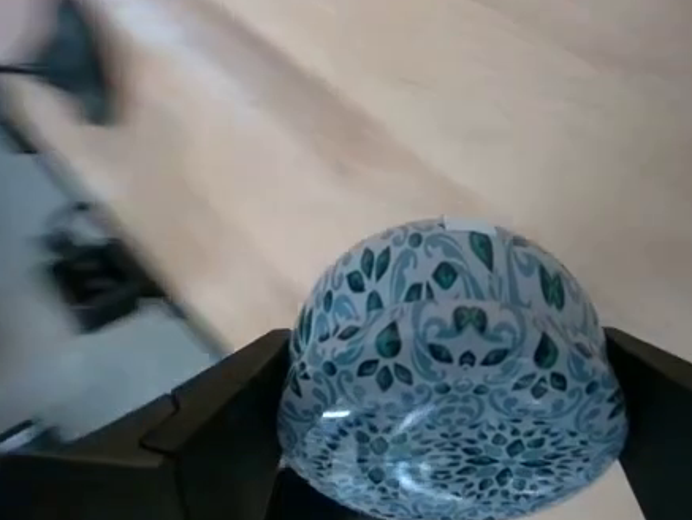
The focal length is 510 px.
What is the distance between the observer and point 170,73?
0.267 metres

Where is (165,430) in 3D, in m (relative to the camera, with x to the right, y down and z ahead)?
(-0.022, 0.021, 0.066)

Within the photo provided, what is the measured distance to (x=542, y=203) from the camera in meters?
0.142

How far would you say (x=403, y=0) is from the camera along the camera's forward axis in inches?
5.95

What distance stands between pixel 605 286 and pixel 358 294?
8.7cm

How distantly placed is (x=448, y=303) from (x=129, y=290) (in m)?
0.328

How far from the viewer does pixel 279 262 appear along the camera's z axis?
0.849 feet

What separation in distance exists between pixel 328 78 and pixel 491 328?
0.137 meters

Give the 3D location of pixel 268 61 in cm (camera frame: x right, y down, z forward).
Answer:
(-3.1, -7.9, 20.7)

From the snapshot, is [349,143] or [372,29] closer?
[372,29]

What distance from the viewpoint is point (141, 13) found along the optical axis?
0.266 metres

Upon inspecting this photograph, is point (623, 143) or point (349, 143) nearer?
point (623, 143)

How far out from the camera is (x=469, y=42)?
0.140 m

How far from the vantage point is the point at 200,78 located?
24.8cm

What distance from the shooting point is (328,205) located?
214 millimetres

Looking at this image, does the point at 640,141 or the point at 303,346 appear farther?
the point at 640,141

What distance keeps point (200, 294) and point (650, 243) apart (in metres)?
0.284

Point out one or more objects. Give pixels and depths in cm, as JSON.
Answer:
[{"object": "round tin", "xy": [448, 376], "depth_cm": 7.7}]
